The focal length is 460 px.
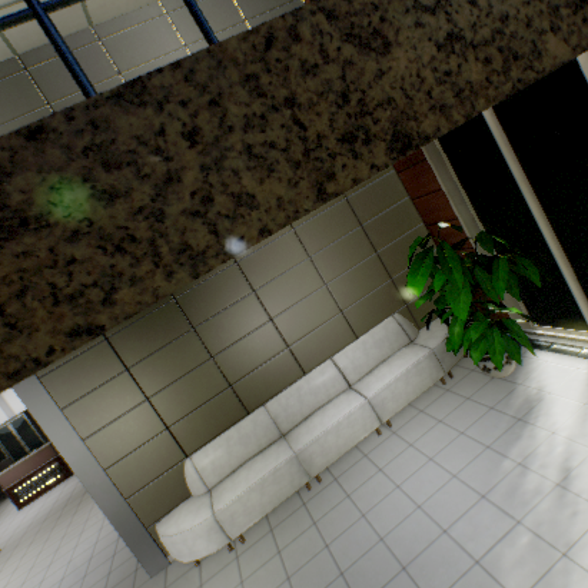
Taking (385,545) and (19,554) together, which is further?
(19,554)

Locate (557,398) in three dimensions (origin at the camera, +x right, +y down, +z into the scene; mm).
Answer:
(2997, 1173, 4987)

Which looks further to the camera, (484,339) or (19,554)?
(19,554)

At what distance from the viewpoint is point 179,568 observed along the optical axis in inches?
254

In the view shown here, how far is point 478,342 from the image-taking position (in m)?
5.56

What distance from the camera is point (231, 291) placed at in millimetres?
6801

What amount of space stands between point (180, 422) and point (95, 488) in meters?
1.31

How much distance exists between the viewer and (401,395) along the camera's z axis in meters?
6.48

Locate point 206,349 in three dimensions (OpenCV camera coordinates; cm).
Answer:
(-121, 78, 675)

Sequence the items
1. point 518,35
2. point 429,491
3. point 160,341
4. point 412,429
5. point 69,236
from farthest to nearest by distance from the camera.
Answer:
point 160,341 > point 412,429 > point 429,491 > point 518,35 > point 69,236

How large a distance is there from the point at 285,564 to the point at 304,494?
1.11 m

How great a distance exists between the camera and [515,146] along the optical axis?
16.6 ft

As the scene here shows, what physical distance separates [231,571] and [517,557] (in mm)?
3483

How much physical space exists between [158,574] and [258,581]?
82.9 inches

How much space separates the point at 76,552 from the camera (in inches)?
354

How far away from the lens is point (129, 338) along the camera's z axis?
652cm

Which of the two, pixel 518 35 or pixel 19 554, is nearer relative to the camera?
pixel 518 35

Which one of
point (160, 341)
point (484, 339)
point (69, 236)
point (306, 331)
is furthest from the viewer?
point (306, 331)

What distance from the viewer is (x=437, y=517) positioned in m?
4.52

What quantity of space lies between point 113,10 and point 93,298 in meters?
6.99

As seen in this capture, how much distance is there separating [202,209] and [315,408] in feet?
21.0

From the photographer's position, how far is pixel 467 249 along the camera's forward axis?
6784 mm

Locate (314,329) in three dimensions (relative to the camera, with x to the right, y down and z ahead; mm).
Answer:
(345, 531, 7091)
